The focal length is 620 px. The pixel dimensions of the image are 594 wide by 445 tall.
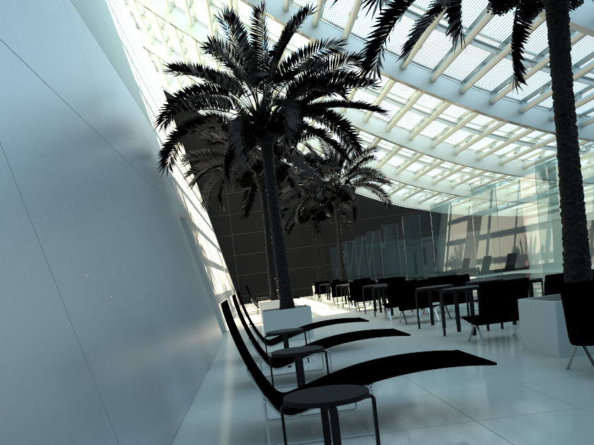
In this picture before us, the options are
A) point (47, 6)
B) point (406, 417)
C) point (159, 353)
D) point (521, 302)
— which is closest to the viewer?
point (406, 417)

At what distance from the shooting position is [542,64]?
16560 mm

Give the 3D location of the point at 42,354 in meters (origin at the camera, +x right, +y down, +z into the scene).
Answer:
(-1.27, 0.65, 2.98)

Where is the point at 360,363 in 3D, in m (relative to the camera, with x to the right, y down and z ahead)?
(0.57, 1.26, 5.48)

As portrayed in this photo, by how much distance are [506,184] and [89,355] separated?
1033 centimetres

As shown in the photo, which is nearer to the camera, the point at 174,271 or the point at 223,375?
the point at 223,375

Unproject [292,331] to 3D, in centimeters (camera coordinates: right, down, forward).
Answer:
(-7, 155, 875)

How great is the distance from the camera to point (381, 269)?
24.2 meters

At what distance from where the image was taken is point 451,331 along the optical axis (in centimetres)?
1072

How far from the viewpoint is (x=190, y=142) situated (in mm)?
38045

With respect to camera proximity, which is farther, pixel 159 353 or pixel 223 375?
pixel 223 375

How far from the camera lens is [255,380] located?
178 inches

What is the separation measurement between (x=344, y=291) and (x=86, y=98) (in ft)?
55.7

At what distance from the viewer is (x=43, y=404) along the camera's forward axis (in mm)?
2734

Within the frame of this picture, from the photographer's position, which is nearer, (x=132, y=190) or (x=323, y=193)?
(x=132, y=190)

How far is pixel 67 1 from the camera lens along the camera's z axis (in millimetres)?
9259

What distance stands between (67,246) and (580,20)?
12.7 metres

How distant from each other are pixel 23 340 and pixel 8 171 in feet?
4.01

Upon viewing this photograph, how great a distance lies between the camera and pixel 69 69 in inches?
284

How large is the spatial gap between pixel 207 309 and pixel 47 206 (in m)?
9.33

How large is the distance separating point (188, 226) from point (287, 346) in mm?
8829

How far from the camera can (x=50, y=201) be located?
4273mm

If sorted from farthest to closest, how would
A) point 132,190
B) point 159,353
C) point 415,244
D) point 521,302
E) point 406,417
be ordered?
point 415,244
point 132,190
point 521,302
point 159,353
point 406,417
